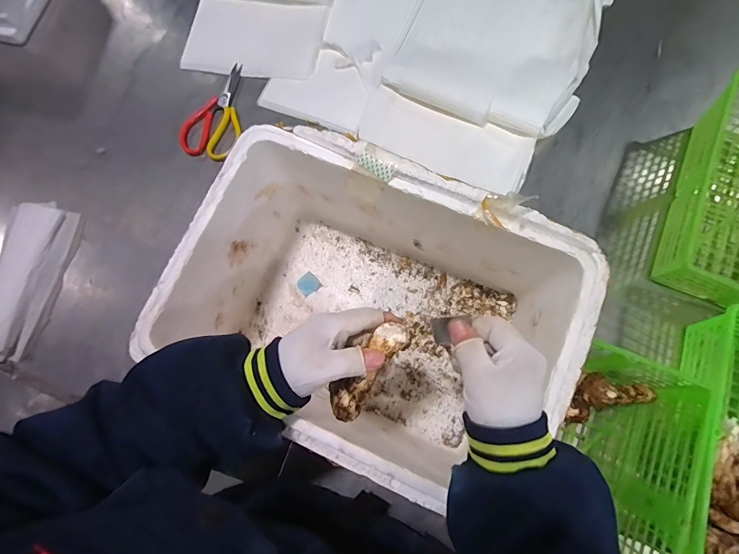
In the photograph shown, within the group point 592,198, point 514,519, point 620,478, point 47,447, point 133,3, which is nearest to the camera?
point 514,519

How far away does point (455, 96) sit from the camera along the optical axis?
679 millimetres

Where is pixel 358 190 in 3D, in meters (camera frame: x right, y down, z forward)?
(-0.014, -0.104, 0.470)

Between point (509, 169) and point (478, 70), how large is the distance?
0.18 m

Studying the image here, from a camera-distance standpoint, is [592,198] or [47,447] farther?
[592,198]

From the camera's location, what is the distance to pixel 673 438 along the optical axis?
52.3cm

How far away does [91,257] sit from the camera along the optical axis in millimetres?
687

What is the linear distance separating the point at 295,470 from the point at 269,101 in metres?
0.64

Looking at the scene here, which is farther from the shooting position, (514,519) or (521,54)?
(521,54)

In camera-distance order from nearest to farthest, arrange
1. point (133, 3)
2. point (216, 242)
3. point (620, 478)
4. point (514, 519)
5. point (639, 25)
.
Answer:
point (514, 519), point (216, 242), point (620, 478), point (639, 25), point (133, 3)

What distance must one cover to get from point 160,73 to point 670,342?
1013mm

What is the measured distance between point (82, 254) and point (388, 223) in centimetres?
55.1

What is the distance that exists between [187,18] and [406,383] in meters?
0.84

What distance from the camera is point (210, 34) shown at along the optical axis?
2.587ft

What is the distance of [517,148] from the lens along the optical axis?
666mm

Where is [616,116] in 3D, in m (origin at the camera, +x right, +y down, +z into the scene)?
(0.438, -0.285, 0.692)

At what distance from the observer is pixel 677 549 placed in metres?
0.45

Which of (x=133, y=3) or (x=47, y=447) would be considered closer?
(x=47, y=447)

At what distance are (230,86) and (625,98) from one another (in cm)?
72.8

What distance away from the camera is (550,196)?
0.67 metres

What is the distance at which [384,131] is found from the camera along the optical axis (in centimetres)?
69.0

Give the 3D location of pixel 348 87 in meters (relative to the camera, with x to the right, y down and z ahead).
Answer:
(-0.039, -0.347, 0.715)

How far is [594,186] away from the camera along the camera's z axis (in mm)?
662
